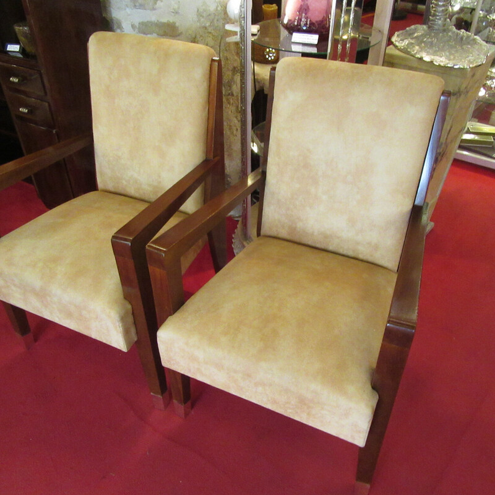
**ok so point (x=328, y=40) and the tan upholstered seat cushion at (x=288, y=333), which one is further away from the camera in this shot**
Point (x=328, y=40), I'd say.

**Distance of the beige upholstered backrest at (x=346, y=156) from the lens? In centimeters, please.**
Its depth is about 168cm.

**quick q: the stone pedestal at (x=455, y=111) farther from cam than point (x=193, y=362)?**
Yes.

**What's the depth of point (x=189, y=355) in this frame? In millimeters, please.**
The depth is 1560mm.

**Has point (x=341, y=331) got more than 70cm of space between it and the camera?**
Yes.

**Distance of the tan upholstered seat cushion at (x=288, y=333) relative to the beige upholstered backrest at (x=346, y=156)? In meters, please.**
I get 0.48m.

